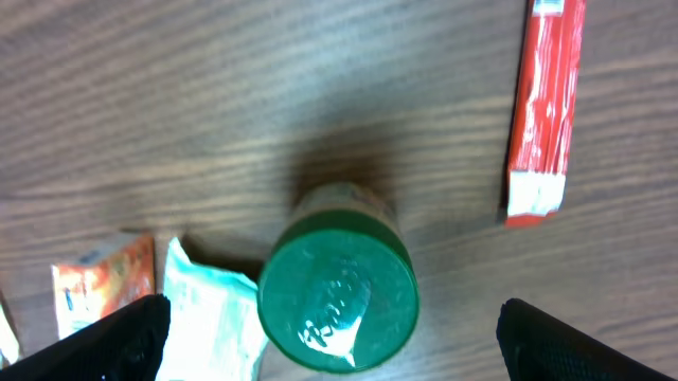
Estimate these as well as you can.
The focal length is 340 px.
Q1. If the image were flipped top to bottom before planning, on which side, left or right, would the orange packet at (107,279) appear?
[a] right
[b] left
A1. b

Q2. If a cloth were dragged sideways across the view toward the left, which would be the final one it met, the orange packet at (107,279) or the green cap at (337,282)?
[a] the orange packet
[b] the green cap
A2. a

